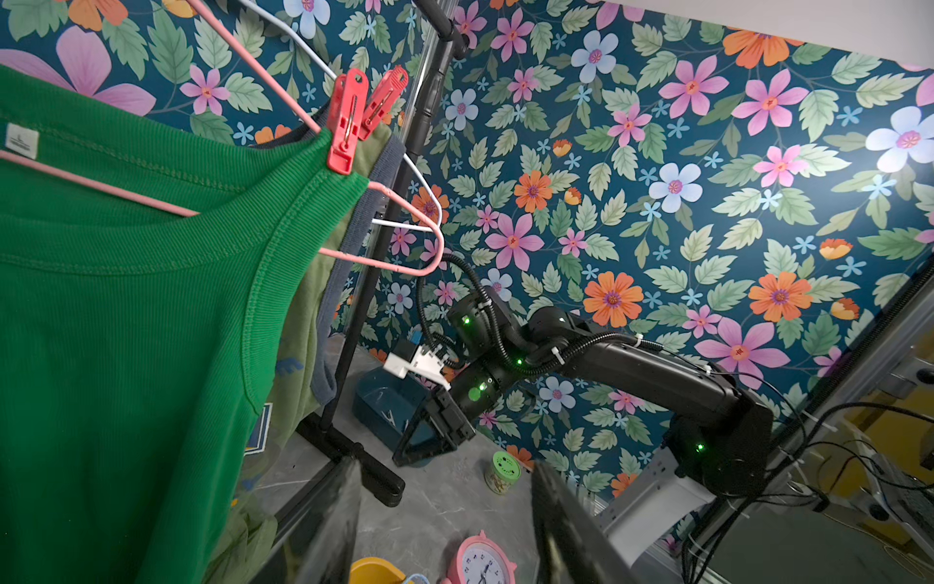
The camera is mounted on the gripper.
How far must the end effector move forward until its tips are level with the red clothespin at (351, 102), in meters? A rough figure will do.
About 0.15 meters along the axis.
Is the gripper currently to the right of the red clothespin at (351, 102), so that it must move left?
yes
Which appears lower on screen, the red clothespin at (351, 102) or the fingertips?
The fingertips are lower in the photo.
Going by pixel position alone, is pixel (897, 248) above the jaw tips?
Yes.
